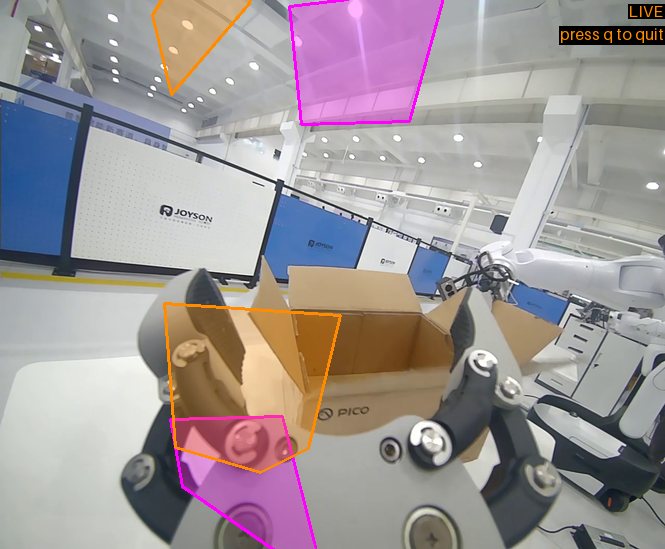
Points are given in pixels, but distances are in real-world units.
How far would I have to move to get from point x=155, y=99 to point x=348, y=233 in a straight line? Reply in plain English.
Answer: It's about 13.18 m.
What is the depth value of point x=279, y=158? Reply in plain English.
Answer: That's 11.03 m.
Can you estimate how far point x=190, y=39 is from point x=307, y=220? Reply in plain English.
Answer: Looks like 11.39 m.
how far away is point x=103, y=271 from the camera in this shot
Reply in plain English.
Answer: Depth: 1.87 m.
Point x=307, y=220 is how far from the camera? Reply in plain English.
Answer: The camera is 2.84 m from point x=307, y=220.
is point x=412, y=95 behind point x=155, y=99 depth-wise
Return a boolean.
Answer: False
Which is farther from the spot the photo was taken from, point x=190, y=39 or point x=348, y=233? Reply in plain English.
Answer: I think point x=190, y=39.
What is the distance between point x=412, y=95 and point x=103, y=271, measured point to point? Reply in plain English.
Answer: 9.60 m or so.
